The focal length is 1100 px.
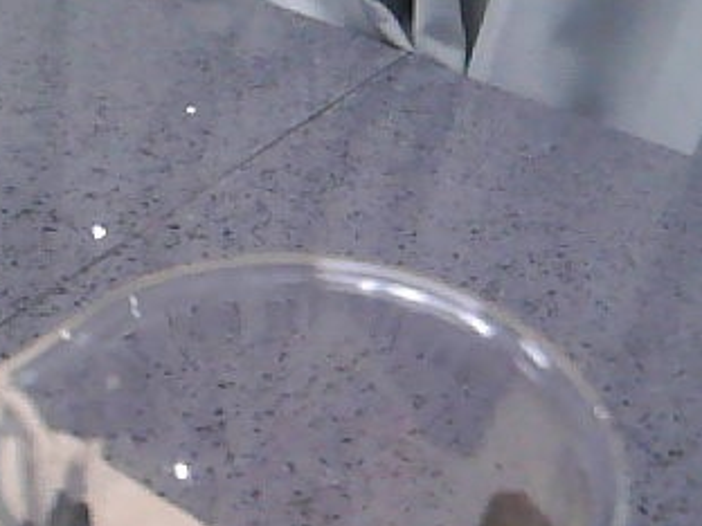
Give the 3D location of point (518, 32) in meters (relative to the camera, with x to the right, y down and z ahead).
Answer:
(0.073, -0.101, 0.490)

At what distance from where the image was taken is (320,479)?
0.165 metres

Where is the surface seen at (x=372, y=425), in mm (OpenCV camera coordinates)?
(2, 15, 104)

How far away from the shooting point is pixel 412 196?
394 millimetres

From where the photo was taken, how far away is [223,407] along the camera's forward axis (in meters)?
0.102

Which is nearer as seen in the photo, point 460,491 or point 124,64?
point 460,491

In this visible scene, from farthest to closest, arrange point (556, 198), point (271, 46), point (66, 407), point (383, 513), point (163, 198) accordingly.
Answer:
1. point (271, 46)
2. point (556, 198)
3. point (163, 198)
4. point (383, 513)
5. point (66, 407)

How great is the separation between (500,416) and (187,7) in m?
0.441

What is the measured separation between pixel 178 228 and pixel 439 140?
13.8 centimetres

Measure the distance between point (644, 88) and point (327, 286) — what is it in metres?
0.428

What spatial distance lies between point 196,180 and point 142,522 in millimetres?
258

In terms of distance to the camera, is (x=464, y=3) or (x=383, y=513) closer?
(x=383, y=513)

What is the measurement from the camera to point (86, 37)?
0.453m

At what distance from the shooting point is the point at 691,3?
1.563 feet

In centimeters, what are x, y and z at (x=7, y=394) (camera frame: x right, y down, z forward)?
(-2.6, 1.0, 8.3)

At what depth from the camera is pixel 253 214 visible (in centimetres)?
35.8

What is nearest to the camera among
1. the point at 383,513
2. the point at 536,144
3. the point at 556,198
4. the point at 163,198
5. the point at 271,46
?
the point at 383,513

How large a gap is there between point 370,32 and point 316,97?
0.284 ft

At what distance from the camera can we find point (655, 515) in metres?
0.272

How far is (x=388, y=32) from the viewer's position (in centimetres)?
51.5

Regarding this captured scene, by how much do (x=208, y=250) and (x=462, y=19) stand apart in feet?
0.732

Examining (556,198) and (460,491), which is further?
(556,198)

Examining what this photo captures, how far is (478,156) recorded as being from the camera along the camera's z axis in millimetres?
434
